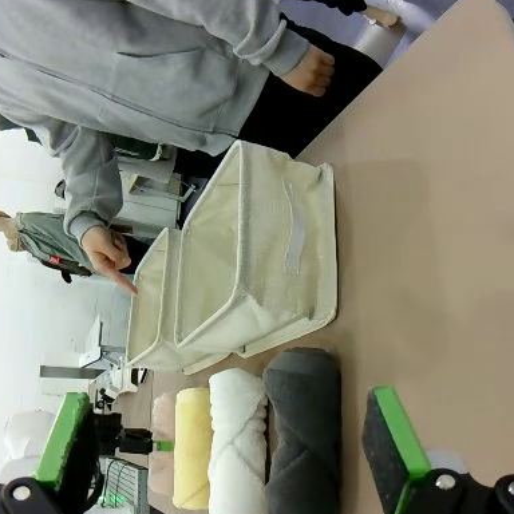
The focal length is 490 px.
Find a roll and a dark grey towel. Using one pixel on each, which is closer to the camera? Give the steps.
Roll: pixel (240, 446), depth: about 61.7 cm
Dark grey towel: pixel (301, 379), depth: about 50.7 cm
Depths: 50.7 < 61.7
Closer to the camera: dark grey towel
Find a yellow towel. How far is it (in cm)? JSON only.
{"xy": [192, 450], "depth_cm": 78.6}
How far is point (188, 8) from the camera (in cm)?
56.8
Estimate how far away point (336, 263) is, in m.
0.584
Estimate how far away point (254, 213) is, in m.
0.553
